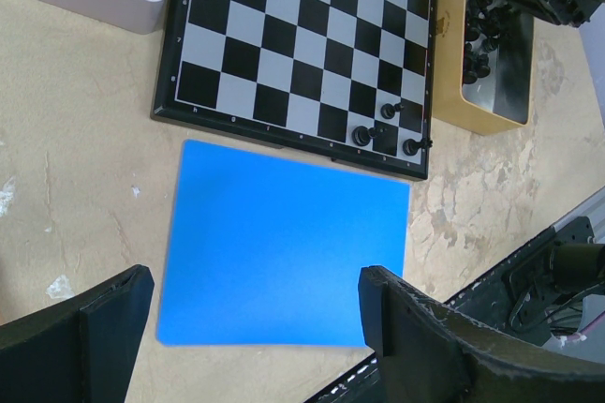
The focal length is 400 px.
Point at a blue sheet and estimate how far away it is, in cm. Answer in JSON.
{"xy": [285, 223], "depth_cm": 35.2}
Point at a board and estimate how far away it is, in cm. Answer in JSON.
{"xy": [293, 52], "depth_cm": 35.3}
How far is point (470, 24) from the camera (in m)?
0.478
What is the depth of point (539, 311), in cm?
50.3
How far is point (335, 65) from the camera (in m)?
0.374
